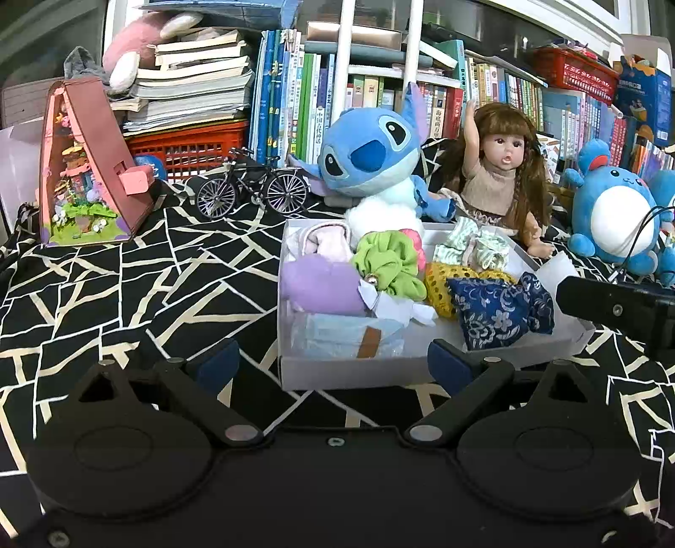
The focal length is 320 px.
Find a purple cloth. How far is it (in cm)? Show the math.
Pixel: (317, 286)
Opposite edges: (280, 281), (358, 286)
Size in the image = √((358 − 280)² + (286 − 281)²) = 78 px
Real size ≈ 6.7 cm
Distance from the camera = focal length × real size ÷ size in the image = 320 × 6.7 ÷ 78 = 27.5 cm
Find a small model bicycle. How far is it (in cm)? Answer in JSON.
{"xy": [219, 189], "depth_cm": 44.4}
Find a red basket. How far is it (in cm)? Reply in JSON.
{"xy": [193, 151], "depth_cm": 45.4}
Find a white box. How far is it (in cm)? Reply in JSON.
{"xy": [301, 373], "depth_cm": 20.0}
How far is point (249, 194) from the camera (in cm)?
47.9
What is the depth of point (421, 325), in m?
0.274
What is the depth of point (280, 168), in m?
0.466
